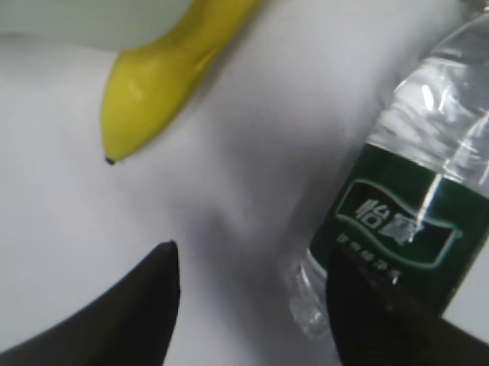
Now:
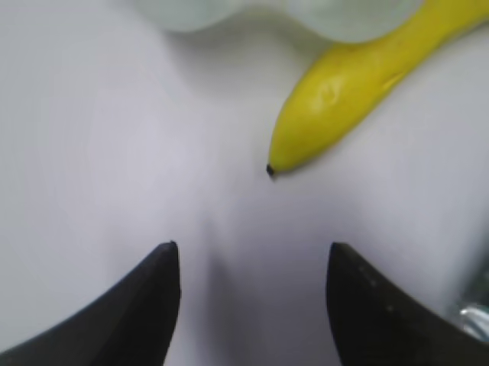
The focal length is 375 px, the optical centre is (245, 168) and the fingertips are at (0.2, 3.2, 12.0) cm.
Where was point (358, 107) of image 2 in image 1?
[176, 92]
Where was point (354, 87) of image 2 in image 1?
[161, 77]
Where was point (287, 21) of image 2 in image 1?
out of view
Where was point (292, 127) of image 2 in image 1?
[111, 126]
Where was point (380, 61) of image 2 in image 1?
[182, 48]
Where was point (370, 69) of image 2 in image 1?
[172, 59]
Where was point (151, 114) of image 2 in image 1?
out of view
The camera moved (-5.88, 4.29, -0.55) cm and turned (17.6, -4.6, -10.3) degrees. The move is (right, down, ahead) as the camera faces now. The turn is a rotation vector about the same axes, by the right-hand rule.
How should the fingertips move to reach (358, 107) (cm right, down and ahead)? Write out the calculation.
In image 1: (176, 92)
Lens distortion: small
With the camera's turn undone = (176, 92) rotated by (-17.6, 4.6, 10.3) degrees = (212, 200)
Disparity in x = 212 - 358 = -146 px
Pixels from centre = 212 - 245 = -33 px
Depth = (focal length × move right - pixels from centre × move ahead) / disparity = (375 × (-5.88) - (-33) × (-0.55)) / (-146) = (-2205 - 18.15) / (-146) = -2223.15 / (-146) = 15.2 cm
Right of the camera = (x - centre x) × depth / focal length = (358 - 245) × 15.2 / 375 = 4.6 cm
Down from the camera = (y - centre y) × depth / focal length = (107 - 168) × 15.2 / 375 = -2.5 cm
From the fingertips = (right, down, depth) - fingertips = (4.6, -2.5, 15.2) - (0.2, 3.2, 12.0) = (4.4, -5.7, 3.2) cm
Between the fingers? no
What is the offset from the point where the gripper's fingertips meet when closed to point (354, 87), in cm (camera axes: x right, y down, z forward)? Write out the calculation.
In image 1: (161, 77)
Lens distortion: small
With the camera's turn undone = (161, 77) rotated by (-17.6, 4.6, 10.3) degrees = (201, 184)
Disparity in x = 201 - 354 = -153 px
Pixels from centre = 201 - 245 = -44 px
Depth = (focal length × move right - pixels from centre × move ahead) / disparity = (375 × (-5.88) - (-44) × (-0.55)) / (-153) = (-2205 - 24.2) / (-153) = -2229.2 / (-153) = 14.6 cm
Right of the camera = (x - centre x) × depth / focal length = (354 - 245) × 14.6 / 375 = 4.2 cm
Down from the camera = (y - centre y) × depth / focal length = (87 - 168) × 14.6 / 375 = -3.2 cm
From the fingertips = (right, down, depth) - fingertips = (4.2, -3.2, 14.6) - (0.2, 3.2, 12.0) = (4.0, -6.4, 2.6) cm
Between the fingers? no
